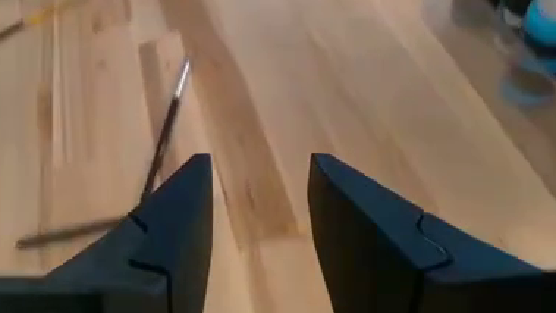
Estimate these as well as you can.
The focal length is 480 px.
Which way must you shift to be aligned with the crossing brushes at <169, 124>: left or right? left
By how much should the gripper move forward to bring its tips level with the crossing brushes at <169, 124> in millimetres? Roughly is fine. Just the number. 263
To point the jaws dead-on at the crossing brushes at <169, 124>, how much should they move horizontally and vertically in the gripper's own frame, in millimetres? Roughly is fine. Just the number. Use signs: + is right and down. [-55, 111]
